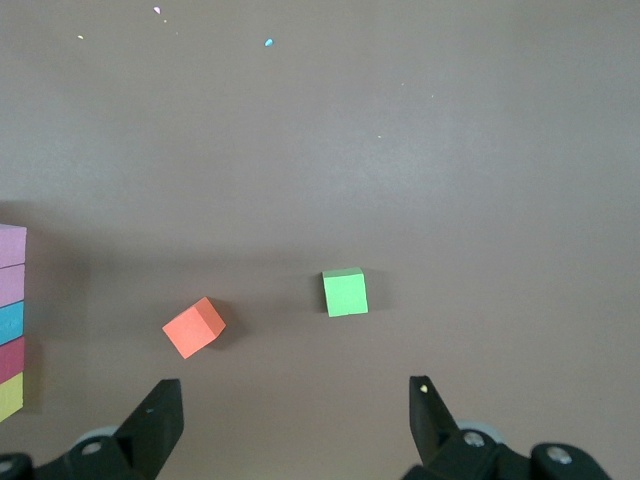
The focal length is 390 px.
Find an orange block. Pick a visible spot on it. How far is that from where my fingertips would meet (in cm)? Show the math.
Where the fingertips would meet: at (296, 382), depth ≈ 16.4 cm
Orange block: at (198, 325), depth ≈ 58.1 cm
Forward = object depth - fingertip depth = 58.1 - 16.4 = 41.7 cm
Right of the fingertips ≈ -17.6 cm
Down from the fingertips ≈ 6.7 cm
Distance = √(forward² + right² + down²) = √(41.7² + (-17.6)² + 6.7²) = 45.8 cm
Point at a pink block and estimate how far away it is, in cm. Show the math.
Pixel: (12, 275)
Edge pixels: (12, 267), (12, 303)
Size in the image = 303 - 267 = 36 px
Real size ≈ 5.8 cm
Distance from the camera = focal length · real size / size in the image = 390 · 5.8 / 36 = 62.8 cm
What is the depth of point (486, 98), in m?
0.591
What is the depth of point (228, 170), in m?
0.608
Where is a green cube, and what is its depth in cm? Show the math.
Pixel: (345, 290)
Edge pixels: (325, 294), (365, 289)
Size in the image = √((365 - 325)² + (294 - 289)²) = 40 px
Real size ≈ 5.8 cm
Distance from the camera = focal length · real size / size in the image = 390 · 5.8 / 40 = 56.5 cm
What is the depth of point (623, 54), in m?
0.582
